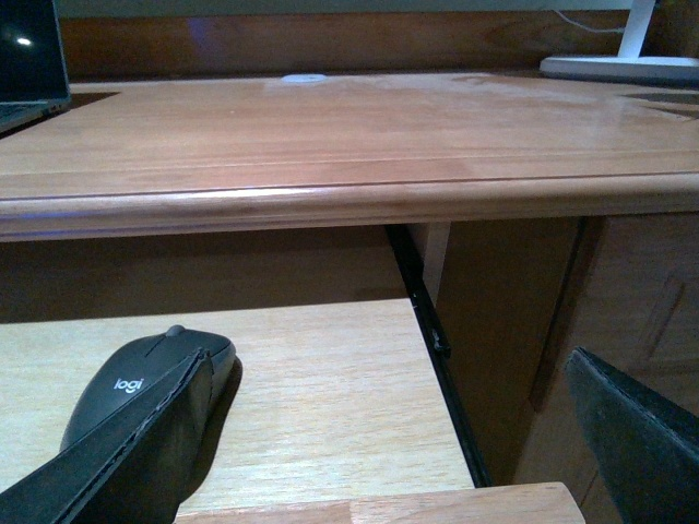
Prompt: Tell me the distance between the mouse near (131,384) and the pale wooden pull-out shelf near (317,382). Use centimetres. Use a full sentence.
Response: The Euclidean distance from the mouse near (131,384) to the pale wooden pull-out shelf near (317,382) measures 8.8cm.

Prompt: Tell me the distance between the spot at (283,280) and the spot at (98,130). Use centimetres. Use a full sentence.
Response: The Euclidean distance from the spot at (283,280) to the spot at (98,130) measures 22.2cm.

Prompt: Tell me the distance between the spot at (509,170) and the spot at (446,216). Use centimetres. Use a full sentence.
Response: The Euclidean distance from the spot at (509,170) to the spot at (446,216) measures 5.1cm.

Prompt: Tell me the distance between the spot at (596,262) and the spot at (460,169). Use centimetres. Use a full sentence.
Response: The Euclidean distance from the spot at (596,262) to the spot at (460,169) measures 12.4cm.

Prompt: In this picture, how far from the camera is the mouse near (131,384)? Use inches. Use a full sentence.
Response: The mouse near (131,384) sits 6.9in from the camera.

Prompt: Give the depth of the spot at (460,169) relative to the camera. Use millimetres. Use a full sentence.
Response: The distance between the lens and the spot at (460,169) is 271mm.

